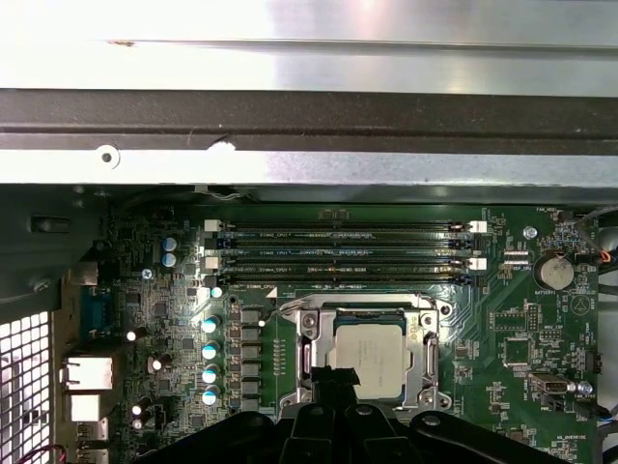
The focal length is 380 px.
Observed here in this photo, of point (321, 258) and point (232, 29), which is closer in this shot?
point (321, 258)

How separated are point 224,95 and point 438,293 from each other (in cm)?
19.0

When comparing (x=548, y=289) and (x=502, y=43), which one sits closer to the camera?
(x=548, y=289)

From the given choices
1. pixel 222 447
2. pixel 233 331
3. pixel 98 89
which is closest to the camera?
pixel 98 89

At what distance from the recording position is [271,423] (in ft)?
0.349

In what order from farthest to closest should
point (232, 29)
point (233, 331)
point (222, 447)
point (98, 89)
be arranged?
point (232, 29) > point (233, 331) > point (222, 447) > point (98, 89)

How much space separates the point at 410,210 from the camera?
0.226m

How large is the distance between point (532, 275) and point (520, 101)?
18.7 centimetres

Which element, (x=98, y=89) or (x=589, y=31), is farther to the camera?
(x=589, y=31)

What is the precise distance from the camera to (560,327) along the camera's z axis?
0.758 feet

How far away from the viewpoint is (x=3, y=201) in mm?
119

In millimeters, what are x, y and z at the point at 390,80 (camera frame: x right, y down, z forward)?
(55, -104, 254)

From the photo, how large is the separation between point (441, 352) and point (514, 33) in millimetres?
215

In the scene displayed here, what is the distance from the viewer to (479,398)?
0.754ft

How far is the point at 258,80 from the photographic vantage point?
9.94 inches

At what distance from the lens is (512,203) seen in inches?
8.91

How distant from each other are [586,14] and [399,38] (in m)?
0.127

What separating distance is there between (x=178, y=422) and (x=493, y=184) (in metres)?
0.222

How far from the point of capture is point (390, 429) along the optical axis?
103 millimetres

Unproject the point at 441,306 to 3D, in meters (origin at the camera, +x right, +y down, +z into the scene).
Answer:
(0.080, 0.042, 0.228)

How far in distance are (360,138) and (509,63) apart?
23.8 centimetres

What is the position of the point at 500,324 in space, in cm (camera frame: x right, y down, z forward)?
(11.6, 5.3, 23.0)

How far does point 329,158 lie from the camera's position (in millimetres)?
77
